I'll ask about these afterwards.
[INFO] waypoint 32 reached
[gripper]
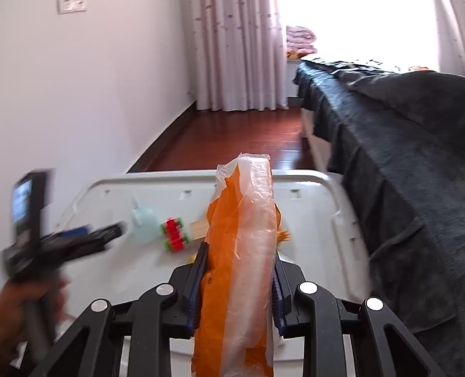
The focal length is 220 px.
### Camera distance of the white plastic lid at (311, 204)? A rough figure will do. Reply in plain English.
Depth: 401 mm.

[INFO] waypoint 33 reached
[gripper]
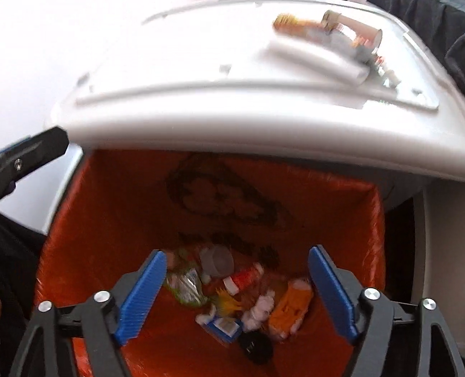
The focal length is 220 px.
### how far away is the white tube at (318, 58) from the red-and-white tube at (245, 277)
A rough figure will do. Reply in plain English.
Straight line: 387 mm.

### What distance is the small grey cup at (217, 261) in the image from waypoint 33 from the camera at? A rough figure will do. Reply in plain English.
433 mm or so.

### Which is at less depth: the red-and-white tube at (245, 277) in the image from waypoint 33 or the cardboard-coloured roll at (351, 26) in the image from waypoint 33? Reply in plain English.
The cardboard-coloured roll is nearer.

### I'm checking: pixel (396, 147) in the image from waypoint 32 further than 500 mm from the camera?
no

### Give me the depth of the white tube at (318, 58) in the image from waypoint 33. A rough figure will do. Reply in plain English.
The white tube at (318, 58) in the image from waypoint 33 sits about 187 mm away.

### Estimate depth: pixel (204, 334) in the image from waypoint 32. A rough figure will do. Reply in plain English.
Around 76 mm.

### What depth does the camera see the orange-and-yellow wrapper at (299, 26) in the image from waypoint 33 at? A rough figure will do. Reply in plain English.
That's 204 mm.

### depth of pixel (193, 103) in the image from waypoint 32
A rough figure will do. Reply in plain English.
I'd say 1946 mm.

